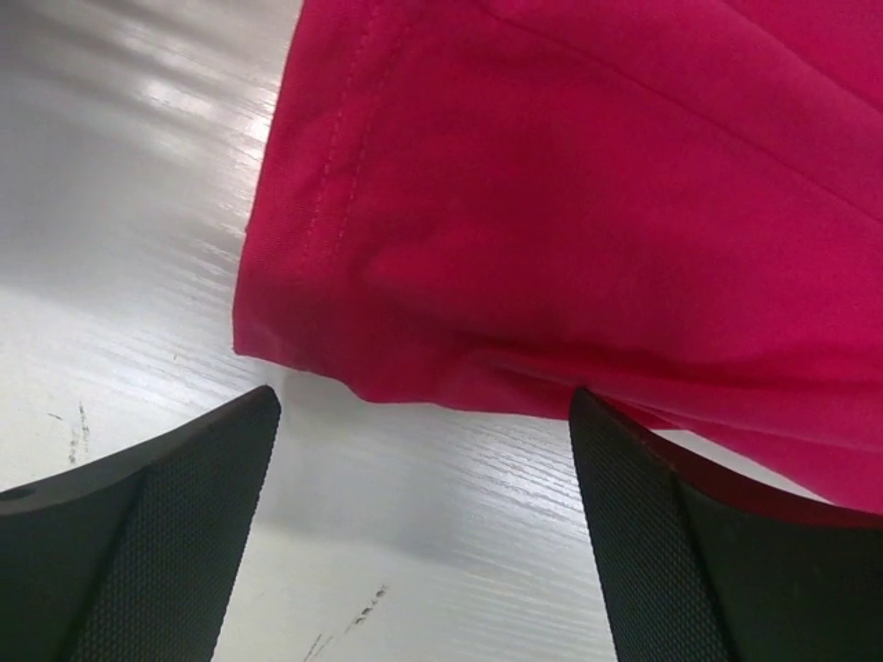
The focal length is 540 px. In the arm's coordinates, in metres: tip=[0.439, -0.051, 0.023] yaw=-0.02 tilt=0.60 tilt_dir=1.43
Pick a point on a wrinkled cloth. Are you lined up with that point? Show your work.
Wrinkled cloth: pixel (526, 200)
Spot straight below the gripper: (418, 390)
Offset right in the picture ≈ 0.027 m
Offset up in the picture ≈ 0.053 m
Picture right, in the arm's axes = (cos(yaw), sin(yaw)) = (cos(-0.02), sin(-0.02)) = (1.000, -0.020)
Picture up, in the arm's axes = (-sin(yaw), cos(yaw)) = (0.020, 1.000)
Move = offset right × picture right + offset up × picture up = 0.027 × (1.000, -0.020) + 0.053 × (0.020, 1.000) = (0.028, 0.052) m
Target = tip + move = (0.439, -0.051) + (0.028, 0.052) = (0.467, 0.001) m
Distance to move = √(0.028² + 0.052²) = 0.059 m
Lined up (within 0.02 m)? 0.059 ≥ 0.02, so no
